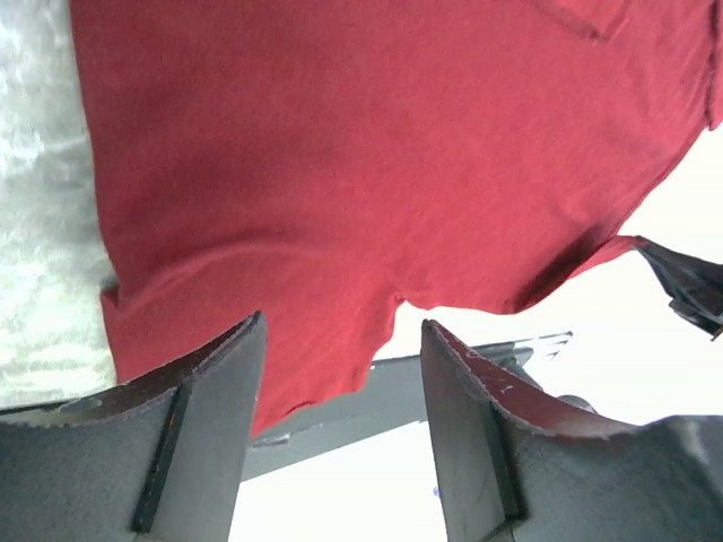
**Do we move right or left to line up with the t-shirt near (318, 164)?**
left

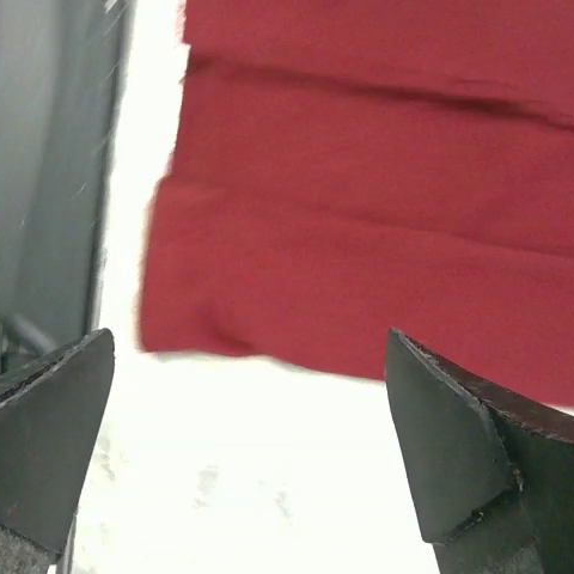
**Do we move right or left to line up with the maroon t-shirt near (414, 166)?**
right

